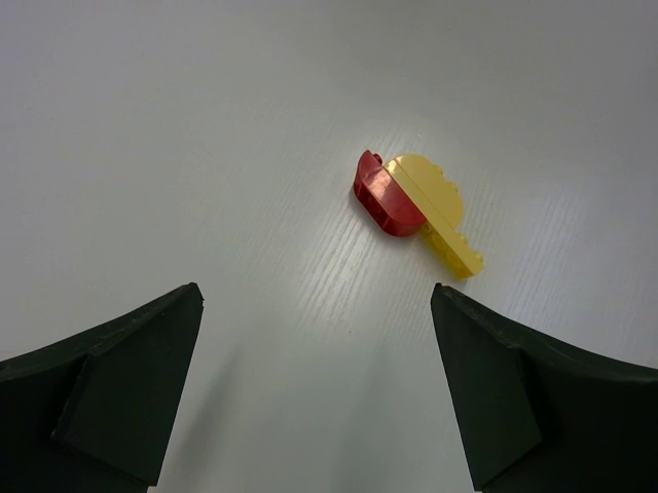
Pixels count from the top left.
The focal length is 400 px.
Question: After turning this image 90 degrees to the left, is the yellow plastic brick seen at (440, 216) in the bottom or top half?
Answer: top

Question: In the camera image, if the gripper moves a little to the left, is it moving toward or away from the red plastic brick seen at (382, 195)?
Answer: away from

